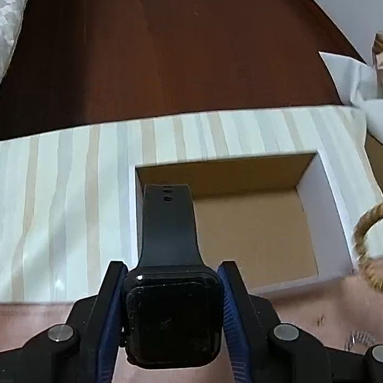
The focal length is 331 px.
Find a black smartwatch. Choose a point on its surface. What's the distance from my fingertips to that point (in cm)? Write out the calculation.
Where the fingertips would meet: pixel (169, 269), depth ≈ 13.1 cm
Black smartwatch: pixel (172, 319), depth ≈ 10.1 cm
Ahead = object depth − fingertip depth = 10.1 − 13.1 = -3.0 cm
Right of the fingertips ≈ 0.1 cm
Down from the fingertips ≈ 1.0 cm
Straight-line distance = √(ahead² + right² + down²) = √((-3.0)² + 0.1² + 1.0²) = 3.2 cm
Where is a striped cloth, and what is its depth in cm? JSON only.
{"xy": [40, 206], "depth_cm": 34.8}
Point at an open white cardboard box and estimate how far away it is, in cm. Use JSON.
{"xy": [336, 211], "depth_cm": 26.3}
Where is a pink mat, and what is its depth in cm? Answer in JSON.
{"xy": [18, 330], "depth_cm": 27.9}
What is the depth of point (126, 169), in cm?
36.6
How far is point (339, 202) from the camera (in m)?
0.263
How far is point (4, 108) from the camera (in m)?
1.026
